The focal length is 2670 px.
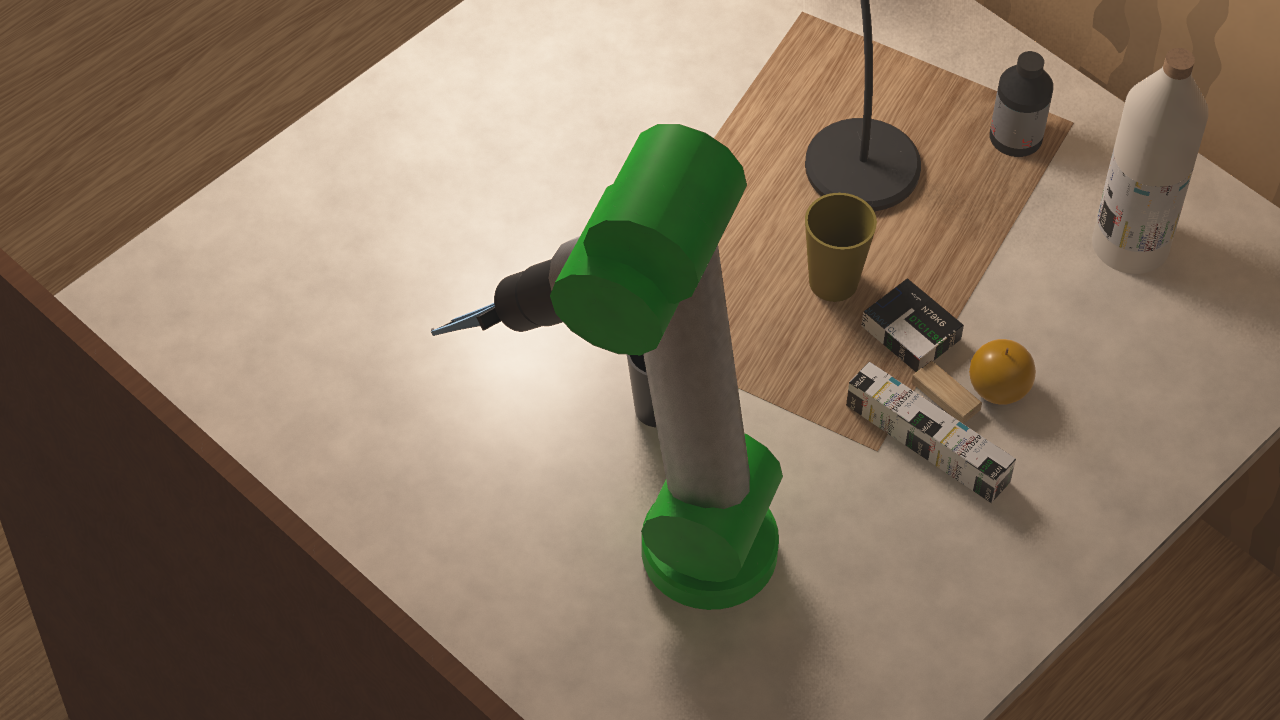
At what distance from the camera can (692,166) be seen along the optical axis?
7.580ft

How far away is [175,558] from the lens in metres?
2.695

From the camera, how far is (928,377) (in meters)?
2.880

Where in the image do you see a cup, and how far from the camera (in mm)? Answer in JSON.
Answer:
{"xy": [838, 244], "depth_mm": 2961}

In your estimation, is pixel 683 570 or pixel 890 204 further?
pixel 890 204

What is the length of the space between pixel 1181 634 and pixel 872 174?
98.2 cm

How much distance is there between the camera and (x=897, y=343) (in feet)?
9.507

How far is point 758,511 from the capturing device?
8.739ft

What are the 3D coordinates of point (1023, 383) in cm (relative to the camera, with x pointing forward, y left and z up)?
(284.0, -40.8, -2.5)

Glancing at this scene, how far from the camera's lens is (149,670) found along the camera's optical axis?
3069mm

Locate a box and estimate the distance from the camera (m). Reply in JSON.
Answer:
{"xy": [912, 325], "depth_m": 2.905}

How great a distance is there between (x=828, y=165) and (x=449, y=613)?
2.328 ft

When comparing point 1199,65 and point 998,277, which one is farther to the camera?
point 1199,65

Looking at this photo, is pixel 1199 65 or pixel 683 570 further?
pixel 1199 65

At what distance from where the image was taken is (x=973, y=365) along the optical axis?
285.5 cm

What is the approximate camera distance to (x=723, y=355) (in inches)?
97.16

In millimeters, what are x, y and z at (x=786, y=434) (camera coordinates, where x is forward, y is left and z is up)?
(2856, -157, -80)

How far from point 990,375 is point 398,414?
0.634m

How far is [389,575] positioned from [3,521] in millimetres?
637
